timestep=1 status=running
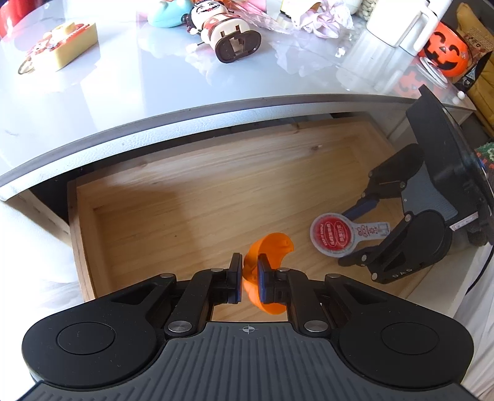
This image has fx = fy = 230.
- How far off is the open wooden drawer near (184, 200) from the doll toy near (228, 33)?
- about 7.3 inches
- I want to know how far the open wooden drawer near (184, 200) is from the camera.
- about 10.1 inches
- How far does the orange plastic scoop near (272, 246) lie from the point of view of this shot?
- about 5.7 inches
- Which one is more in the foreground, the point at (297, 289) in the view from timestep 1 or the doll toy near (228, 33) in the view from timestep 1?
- the point at (297, 289) in the view from timestep 1
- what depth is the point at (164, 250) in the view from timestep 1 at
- about 9.2 inches
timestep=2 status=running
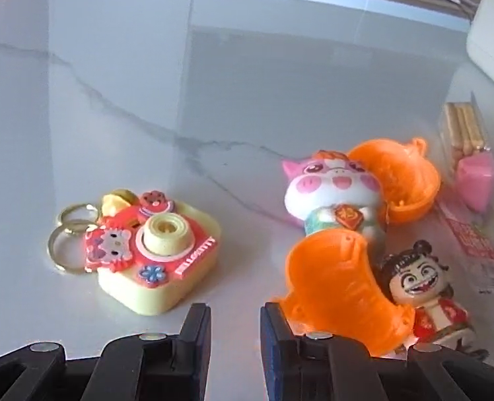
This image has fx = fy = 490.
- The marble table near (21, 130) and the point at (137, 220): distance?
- about 4.8 inches
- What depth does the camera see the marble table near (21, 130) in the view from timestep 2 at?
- about 10.8 inches
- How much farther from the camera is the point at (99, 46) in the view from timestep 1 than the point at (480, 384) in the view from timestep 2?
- 1.3 inches
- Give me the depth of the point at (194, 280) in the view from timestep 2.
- about 8.0 inches
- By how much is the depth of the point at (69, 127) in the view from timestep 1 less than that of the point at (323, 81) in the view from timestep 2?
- 12.4 inches
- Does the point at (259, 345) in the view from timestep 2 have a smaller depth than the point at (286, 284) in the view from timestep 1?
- no
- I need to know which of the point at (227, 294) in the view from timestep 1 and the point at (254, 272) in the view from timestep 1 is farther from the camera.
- the point at (254, 272) in the view from timestep 1
